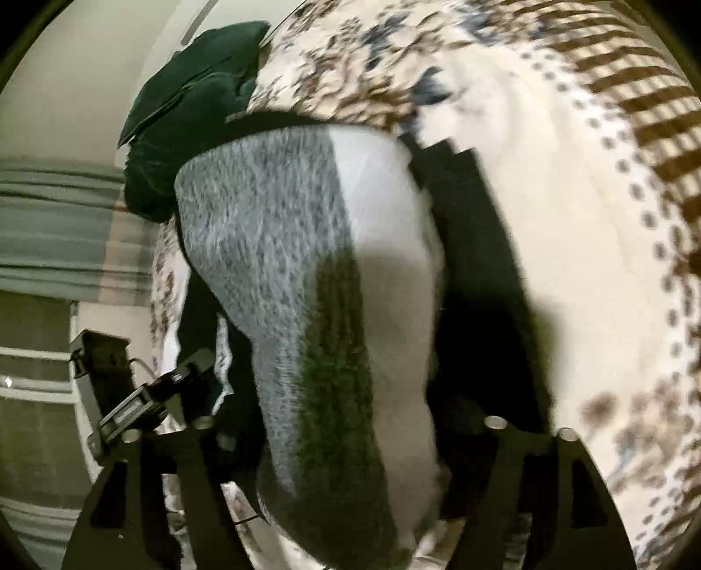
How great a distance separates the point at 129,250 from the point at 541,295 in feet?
6.10

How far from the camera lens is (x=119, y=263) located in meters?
1.16

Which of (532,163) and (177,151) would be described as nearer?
(532,163)

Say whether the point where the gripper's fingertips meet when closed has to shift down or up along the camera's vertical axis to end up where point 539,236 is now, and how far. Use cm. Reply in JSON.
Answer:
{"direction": "up", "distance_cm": 8.6}

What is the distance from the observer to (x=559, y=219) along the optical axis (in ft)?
0.52

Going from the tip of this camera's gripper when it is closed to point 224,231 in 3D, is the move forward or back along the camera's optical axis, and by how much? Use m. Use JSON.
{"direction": "back", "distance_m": 0.071}

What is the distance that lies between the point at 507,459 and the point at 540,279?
16.6 cm

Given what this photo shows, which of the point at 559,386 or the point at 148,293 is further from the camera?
the point at 148,293

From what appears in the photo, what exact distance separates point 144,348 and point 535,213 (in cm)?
174.3

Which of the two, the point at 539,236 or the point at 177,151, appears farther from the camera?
the point at 177,151

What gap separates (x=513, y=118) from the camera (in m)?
0.18

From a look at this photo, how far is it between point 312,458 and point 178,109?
0.85m

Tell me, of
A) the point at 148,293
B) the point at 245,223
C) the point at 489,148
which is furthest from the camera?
the point at 148,293

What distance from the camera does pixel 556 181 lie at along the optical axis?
157 mm

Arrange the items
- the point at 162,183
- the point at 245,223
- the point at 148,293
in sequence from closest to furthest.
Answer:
the point at 245,223, the point at 162,183, the point at 148,293

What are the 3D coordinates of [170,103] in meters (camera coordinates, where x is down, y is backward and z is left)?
(-0.566, -0.490, 0.520)

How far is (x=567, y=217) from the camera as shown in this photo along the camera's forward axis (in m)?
0.15

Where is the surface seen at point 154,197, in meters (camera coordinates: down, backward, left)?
(-0.372, -0.750, 0.721)

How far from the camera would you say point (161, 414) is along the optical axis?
218 mm

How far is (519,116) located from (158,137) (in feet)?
2.94

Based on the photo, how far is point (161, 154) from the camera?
599mm

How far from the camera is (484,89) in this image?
19.6cm

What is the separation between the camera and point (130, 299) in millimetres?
1168

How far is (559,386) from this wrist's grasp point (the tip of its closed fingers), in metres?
0.16

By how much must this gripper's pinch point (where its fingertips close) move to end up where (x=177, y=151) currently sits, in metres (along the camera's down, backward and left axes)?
(-0.476, -0.463, 0.518)

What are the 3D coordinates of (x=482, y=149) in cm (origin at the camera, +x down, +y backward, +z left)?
(-14.3, -20.6, -12.7)

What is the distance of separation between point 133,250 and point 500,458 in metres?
1.85
